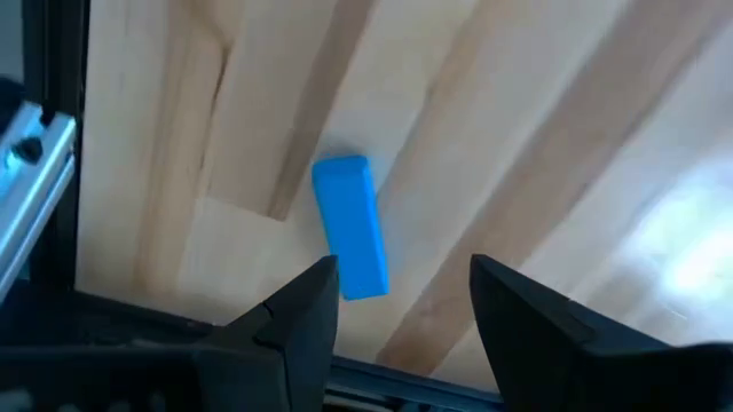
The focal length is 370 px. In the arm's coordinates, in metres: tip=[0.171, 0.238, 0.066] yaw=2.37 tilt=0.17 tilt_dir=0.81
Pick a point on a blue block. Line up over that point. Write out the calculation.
Blue block: pixel (341, 175)
Spot straight below the gripper: (396, 166)
Gap right in the picture ≈ -0.024 m
Gap up in the picture ≈ 0.002 m
Picture right, in the arm's axes = (cos(yaw), sin(yaw)) = (cos(2.37), sin(2.37)) = (-0.717, 0.697)
Picture up, in the arm's axes = (-sin(yaw), cos(yaw)) = (-0.697, -0.717)
Move = gap right * picture right + gap up * picture up = -0.024 * (-0.717, 0.697) + 0.002 * (-0.697, -0.717) = (0.016, -0.018) m
Target = tip + move = (0.171, 0.238) + (0.016, -0.018) = (0.187, 0.220) m
Length of the move = sqrt(0.016^2 + (-0.018)^2) = 0.024 m
Lined up before the move (within 0.02 m)? 0.024 >= 0.02, so no
